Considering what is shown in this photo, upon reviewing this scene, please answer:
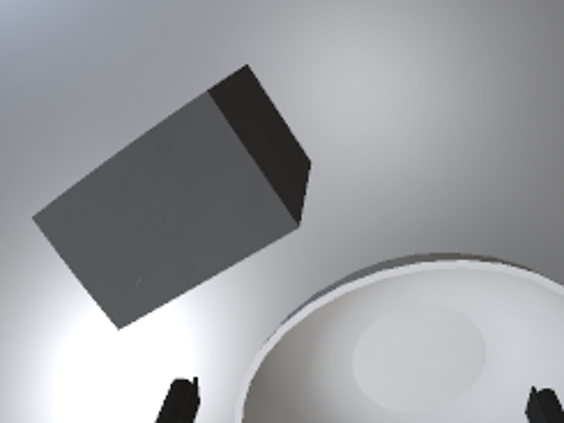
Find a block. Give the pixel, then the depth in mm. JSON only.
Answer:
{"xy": [183, 201], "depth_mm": 171}

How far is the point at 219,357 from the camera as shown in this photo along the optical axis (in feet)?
0.909

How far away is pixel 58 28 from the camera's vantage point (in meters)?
0.227

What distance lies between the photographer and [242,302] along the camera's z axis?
26.4cm

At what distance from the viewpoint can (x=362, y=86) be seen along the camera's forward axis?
224 mm

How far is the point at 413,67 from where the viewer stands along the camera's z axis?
0.219 meters

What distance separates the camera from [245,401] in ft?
0.703

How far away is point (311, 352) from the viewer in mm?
255

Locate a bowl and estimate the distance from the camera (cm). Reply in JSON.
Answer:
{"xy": [427, 371], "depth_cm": 26.4}

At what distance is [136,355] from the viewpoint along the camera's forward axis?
0.926 ft
